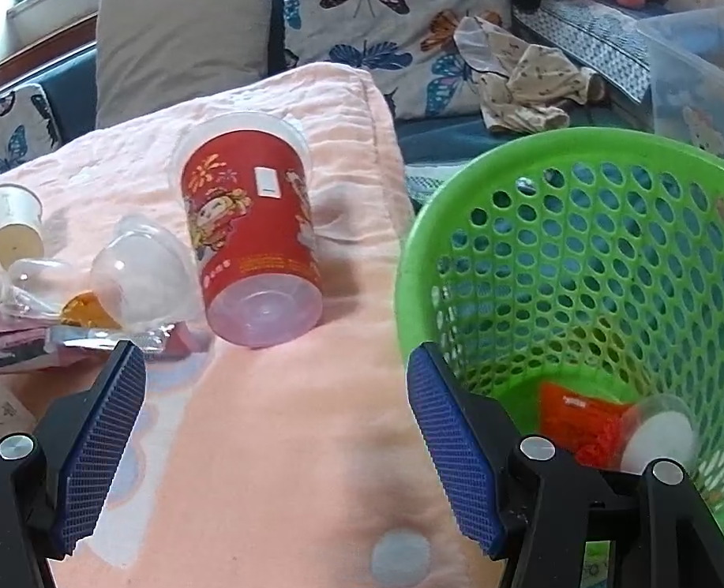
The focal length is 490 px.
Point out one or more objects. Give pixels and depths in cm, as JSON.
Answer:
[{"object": "green basket", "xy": [626, 315], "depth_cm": 36.9}, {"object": "orange wrapper", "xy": [583, 417], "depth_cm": 38.4}, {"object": "red cup", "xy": [252, 230], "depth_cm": 21.8}]

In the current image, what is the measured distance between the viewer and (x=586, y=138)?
0.294 metres

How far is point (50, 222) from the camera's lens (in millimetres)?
410

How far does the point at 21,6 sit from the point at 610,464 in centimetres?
242.3

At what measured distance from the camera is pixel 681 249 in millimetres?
303

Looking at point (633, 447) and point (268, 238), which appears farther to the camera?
point (633, 447)

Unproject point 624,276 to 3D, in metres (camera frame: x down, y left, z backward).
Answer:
(-0.007, -0.211, -0.349)

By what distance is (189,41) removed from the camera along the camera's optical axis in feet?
3.400

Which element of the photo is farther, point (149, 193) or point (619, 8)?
point (619, 8)

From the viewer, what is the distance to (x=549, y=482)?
7.6 centimetres

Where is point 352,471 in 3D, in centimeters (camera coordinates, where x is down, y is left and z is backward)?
(7.1, 0.2, -18.7)

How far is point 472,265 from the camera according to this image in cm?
30.5

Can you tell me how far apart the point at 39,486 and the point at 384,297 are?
197mm

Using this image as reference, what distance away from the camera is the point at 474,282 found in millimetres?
318

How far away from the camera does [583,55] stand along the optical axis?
0.884 metres

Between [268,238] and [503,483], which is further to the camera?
[268,238]

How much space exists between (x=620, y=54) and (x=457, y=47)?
0.397 m

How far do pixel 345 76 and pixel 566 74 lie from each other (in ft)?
2.101
